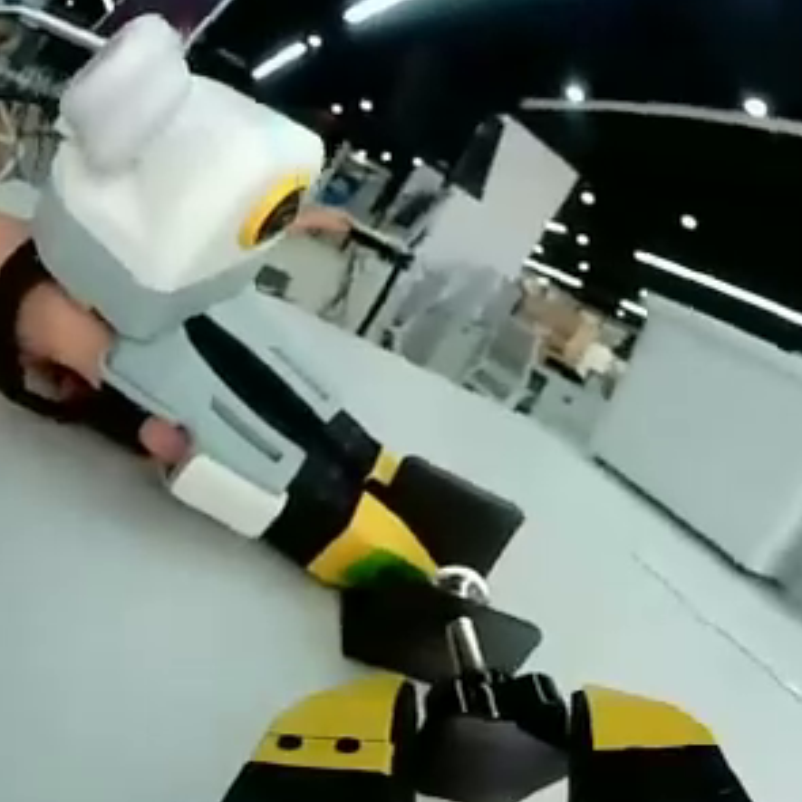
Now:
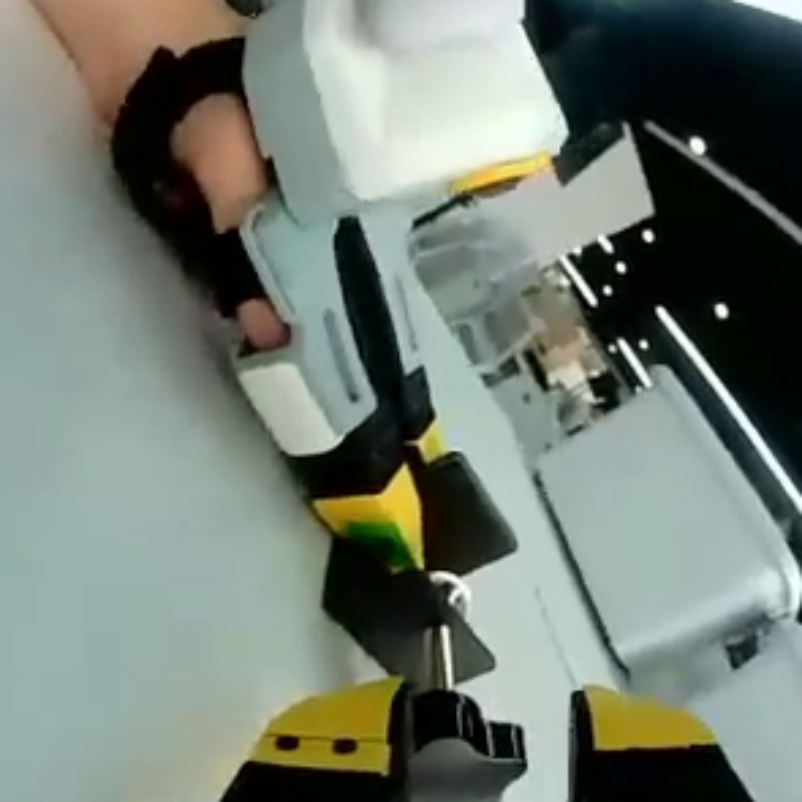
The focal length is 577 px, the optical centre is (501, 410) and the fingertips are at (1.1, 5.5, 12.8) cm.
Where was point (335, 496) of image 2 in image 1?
[319, 552]
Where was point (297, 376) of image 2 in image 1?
[212, 463]
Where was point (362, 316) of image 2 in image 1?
[253, 390]
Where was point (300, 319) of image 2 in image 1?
[186, 415]
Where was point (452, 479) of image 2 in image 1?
[420, 484]
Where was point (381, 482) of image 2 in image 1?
[347, 517]
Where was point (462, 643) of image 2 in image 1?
[491, 626]
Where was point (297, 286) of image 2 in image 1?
[168, 390]
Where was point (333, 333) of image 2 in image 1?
[227, 414]
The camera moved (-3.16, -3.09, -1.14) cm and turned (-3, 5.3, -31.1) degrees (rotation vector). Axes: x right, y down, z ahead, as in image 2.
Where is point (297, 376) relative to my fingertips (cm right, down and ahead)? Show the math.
Same point in image 1: (212, 463)
Lens distortion: too large to triangulate
Depth ≈ 14.3 cm
Right of the camera ≈ -5.3 cm
Down from the camera ≈ -0.9 cm
Offset = (right, down, depth) − fingertips = (-5.3, -0.9, 14.3) − (1.1, 5.5, 12.8) = (-6.4, -6.4, 1.5) cm
Between the fingers? no
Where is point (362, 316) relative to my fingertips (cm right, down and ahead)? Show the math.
Same point in image 1: (253, 390)
Lens distortion: too large to triangulate
Depth ≈ 18.0 cm
Right of the camera ≈ -4.5 cm
Down from the camera ≈ -3.0 cm
Offset = (right, down, depth) − fingertips = (-4.5, -3.0, 18.0) − (1.1, 5.5, 12.8) = (-5.6, -8.5, 5.2) cm
Between the fingers? no
